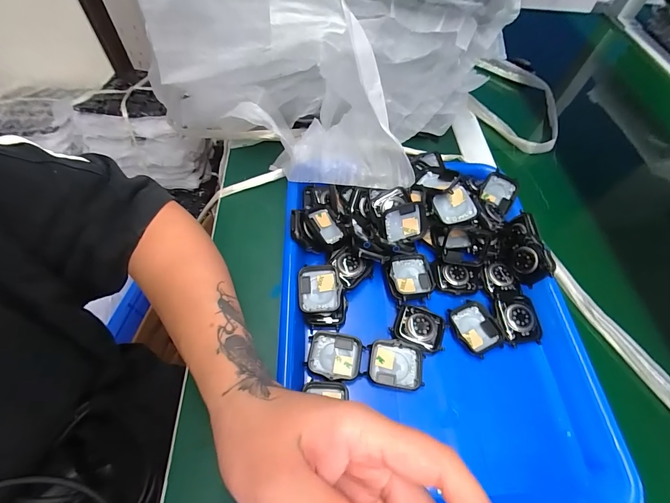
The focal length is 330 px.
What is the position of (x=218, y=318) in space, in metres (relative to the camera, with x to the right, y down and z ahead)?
(-0.079, 0.046, 0.226)

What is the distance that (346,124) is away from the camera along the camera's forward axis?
0.37m

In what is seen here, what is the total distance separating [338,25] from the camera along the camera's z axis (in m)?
0.27

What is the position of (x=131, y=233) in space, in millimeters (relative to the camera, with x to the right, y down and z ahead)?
(-167, -15, 273)

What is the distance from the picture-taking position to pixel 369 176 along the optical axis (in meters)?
0.33

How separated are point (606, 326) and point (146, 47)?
1.43m

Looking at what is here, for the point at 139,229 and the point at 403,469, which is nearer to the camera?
the point at 403,469

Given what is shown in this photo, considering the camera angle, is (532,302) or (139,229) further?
(532,302)

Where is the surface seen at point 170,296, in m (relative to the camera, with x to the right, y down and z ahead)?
(-0.123, 0.033, 0.247)

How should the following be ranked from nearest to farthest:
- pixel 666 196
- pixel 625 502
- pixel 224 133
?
pixel 625 502 → pixel 224 133 → pixel 666 196

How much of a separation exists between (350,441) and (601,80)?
0.97 meters

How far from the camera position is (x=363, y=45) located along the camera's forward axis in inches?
11.48

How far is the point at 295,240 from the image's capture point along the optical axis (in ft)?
1.03

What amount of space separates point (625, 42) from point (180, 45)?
86.6 cm

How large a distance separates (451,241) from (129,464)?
0.38 metres

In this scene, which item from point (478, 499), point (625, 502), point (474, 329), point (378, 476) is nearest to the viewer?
point (478, 499)

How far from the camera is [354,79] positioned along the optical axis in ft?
1.06

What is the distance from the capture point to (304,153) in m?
0.35

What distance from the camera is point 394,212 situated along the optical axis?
303 mm

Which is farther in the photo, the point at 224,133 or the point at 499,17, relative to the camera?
the point at 224,133

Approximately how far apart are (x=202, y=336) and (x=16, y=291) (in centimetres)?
14.6

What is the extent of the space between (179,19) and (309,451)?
0.39 meters

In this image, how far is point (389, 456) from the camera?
0.14 metres
